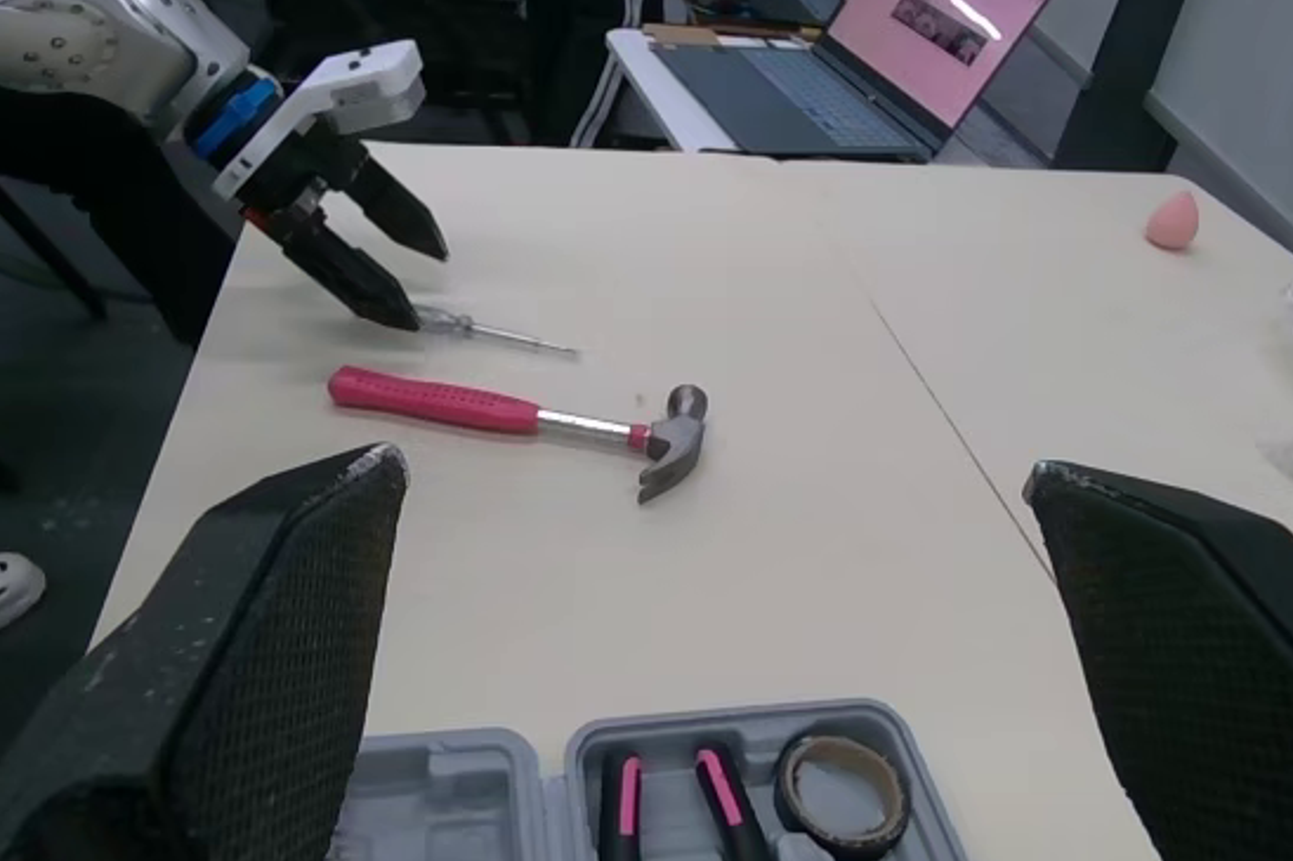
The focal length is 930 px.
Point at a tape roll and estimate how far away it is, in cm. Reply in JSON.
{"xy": [843, 753], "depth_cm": 31.0}
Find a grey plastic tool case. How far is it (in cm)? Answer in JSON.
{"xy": [465, 859], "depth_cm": 27.8}
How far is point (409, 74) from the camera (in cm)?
43.1
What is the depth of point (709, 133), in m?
1.038
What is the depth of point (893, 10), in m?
1.233
